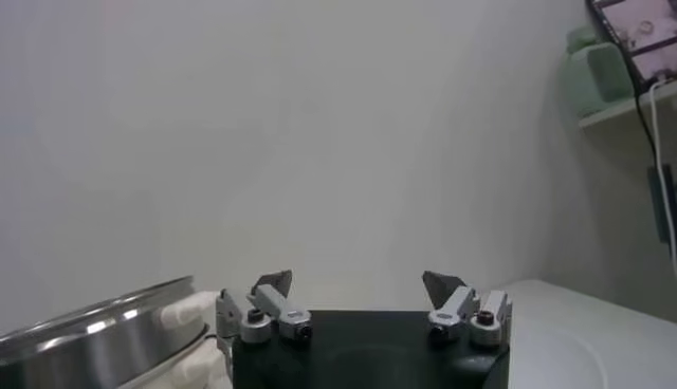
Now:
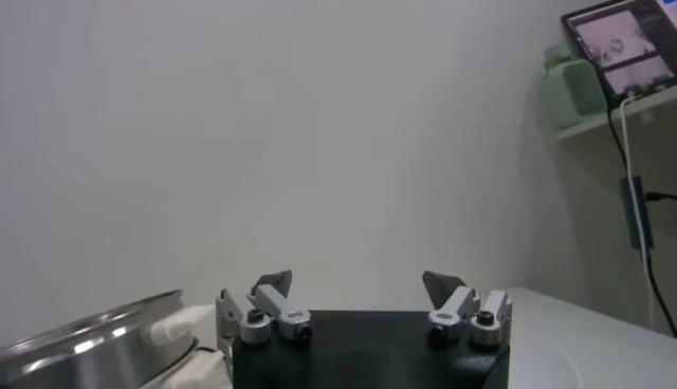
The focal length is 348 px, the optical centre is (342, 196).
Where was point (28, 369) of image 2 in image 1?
[42, 347]
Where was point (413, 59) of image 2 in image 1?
[428, 45]
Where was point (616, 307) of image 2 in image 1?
[640, 302]
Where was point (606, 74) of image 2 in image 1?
[634, 58]
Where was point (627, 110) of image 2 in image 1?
[657, 94]
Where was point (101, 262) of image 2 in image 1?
[116, 249]
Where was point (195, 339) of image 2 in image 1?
[205, 325]
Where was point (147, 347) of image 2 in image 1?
[158, 329]
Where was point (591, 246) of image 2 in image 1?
[615, 239]
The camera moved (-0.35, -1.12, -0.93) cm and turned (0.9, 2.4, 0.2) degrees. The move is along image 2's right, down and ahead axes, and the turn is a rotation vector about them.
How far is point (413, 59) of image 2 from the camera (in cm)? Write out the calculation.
Same point in image 1: (428, 45)
Lens distortion: small
Without the rotation = (428, 45) rotated by (-0.9, -2.4, -0.2) degrees = (412, 53)
Parallax in y = 53 - 59 = -6 px, too small to triangulate
Depth ≈ 74.1 cm
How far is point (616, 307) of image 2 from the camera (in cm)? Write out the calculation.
Same point in image 1: (640, 302)
Lens distortion: small
Without the rotation = (640, 302) rotated by (-0.9, -2.4, -0.2) degrees = (617, 303)
Parallax in y = 303 - 307 = -4 px, too small to triangulate
Depth ≈ 78.1 cm
